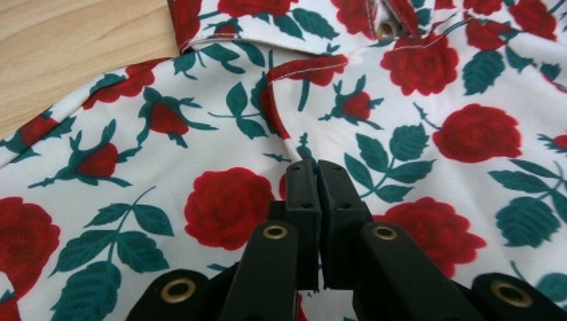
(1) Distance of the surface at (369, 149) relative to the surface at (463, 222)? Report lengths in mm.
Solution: 42 mm.
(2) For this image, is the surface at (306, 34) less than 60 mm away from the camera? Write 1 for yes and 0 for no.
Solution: 0
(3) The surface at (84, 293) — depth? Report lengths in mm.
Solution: 83 mm.
